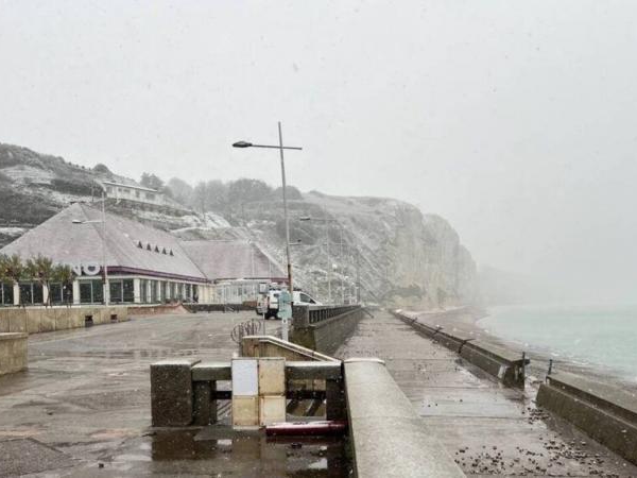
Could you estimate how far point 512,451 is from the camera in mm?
8189

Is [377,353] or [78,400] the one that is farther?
[377,353]

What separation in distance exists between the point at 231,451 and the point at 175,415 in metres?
1.43

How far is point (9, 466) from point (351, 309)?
5697 cm

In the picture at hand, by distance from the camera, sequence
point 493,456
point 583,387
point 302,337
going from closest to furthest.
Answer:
point 493,456, point 583,387, point 302,337

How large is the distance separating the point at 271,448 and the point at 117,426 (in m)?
2.70

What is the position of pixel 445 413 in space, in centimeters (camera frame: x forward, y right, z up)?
(1097, 233, -322)

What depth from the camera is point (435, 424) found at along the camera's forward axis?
9.90 meters

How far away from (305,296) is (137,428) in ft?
133

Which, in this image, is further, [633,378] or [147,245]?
[147,245]

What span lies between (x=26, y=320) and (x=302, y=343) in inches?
657

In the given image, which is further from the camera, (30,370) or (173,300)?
(173,300)

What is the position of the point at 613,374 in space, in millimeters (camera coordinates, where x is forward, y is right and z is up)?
(31817, 15647, -7199)

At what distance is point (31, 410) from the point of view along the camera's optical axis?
9433 millimetres

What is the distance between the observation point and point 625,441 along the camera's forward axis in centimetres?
773

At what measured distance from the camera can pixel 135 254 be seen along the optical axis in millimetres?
71051

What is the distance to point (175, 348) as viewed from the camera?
2155cm

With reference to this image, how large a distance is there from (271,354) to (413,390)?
11.6 feet

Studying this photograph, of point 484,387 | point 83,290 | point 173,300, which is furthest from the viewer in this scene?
point 173,300

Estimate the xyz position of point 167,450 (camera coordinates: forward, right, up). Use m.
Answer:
(6.75, -1.73, -2.42)

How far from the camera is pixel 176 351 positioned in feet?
67.8

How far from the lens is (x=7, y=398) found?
1055cm

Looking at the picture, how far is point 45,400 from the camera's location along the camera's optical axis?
10.3 metres
